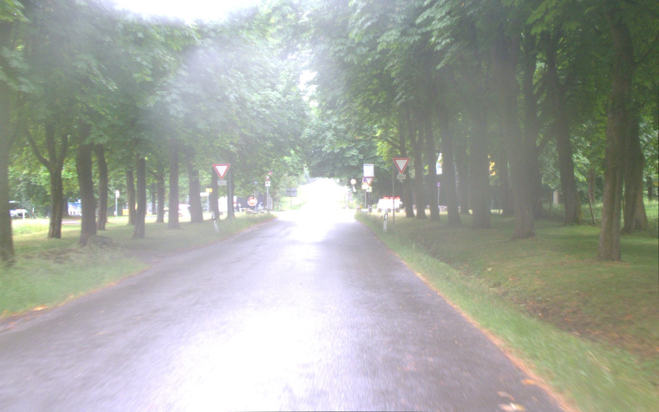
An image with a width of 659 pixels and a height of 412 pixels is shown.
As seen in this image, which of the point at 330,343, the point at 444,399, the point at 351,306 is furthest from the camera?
the point at 351,306

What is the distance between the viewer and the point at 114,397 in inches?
347

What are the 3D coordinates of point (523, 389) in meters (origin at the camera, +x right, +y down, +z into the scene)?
(1.52, 1.44, 9.10)

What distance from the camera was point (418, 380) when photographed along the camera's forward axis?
9.51m

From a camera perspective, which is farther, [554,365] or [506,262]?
[506,262]

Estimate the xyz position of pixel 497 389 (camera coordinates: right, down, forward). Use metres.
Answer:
(1.33, 1.45, 9.20)

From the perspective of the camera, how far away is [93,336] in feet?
42.6

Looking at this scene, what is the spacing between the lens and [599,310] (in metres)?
17.9

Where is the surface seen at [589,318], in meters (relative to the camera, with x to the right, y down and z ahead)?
(3.93, 1.74, 17.65)

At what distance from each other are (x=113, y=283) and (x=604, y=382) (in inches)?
561

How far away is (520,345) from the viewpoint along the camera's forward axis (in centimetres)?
1148

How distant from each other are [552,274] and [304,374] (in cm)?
1551

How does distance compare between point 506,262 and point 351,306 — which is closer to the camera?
point 351,306

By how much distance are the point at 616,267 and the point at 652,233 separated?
50.2 ft

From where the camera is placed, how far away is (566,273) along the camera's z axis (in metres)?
24.1

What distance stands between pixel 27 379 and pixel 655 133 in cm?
4018

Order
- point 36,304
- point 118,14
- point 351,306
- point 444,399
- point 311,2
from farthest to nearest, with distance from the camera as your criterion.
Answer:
1. point 311,2
2. point 118,14
3. point 36,304
4. point 351,306
5. point 444,399

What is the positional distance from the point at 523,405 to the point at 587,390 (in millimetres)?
519

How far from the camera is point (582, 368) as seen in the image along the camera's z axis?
9560 mm

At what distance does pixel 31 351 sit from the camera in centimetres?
1167

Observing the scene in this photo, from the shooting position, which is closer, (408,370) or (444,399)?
(444,399)

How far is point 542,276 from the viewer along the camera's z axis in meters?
24.3

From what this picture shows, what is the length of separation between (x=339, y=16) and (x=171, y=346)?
21.4 meters
